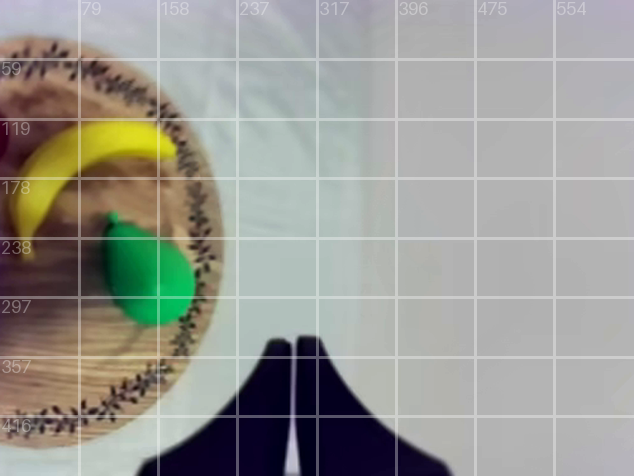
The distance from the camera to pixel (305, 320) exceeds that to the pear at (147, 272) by 18.3 cm.
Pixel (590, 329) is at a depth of 41.2 cm.
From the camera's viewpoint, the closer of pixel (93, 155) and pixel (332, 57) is pixel (93, 155).
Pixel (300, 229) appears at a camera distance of 50.2 cm.
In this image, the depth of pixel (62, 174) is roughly 30.2 cm.
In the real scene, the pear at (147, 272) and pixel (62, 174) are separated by 9.1 cm, point to point.
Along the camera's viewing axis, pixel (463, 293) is 49.7 cm out.
